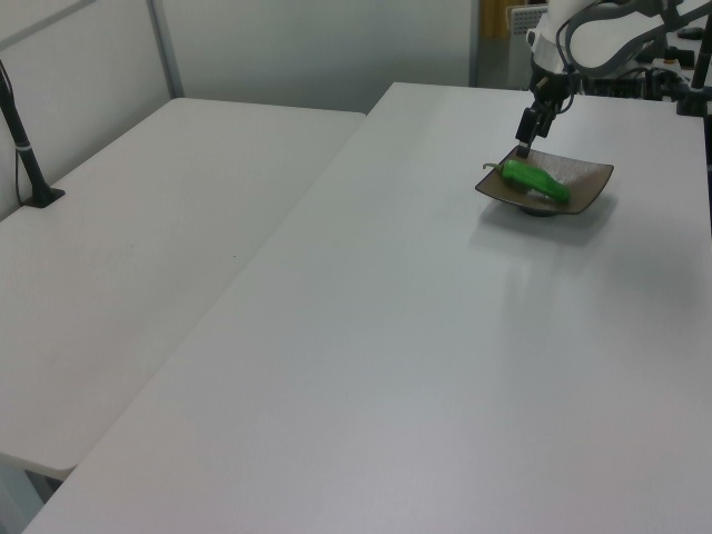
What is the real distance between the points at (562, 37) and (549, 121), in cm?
21.6
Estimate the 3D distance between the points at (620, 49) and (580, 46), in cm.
5.7
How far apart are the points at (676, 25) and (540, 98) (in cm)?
29.4
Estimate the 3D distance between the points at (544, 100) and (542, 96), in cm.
0.9
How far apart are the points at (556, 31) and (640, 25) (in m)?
0.18
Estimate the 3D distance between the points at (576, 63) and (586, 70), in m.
0.02
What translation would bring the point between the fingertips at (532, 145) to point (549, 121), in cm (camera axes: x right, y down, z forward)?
3.2, -4.5, 0.1
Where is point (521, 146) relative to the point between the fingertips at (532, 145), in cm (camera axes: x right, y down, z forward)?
-3.4, 1.1, -5.0
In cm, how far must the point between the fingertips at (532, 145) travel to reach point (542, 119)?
8.3
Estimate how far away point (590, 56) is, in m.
1.00
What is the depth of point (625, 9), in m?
0.96
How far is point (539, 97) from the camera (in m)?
1.20
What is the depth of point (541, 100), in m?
1.20
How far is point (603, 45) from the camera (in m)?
0.98
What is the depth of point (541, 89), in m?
1.19
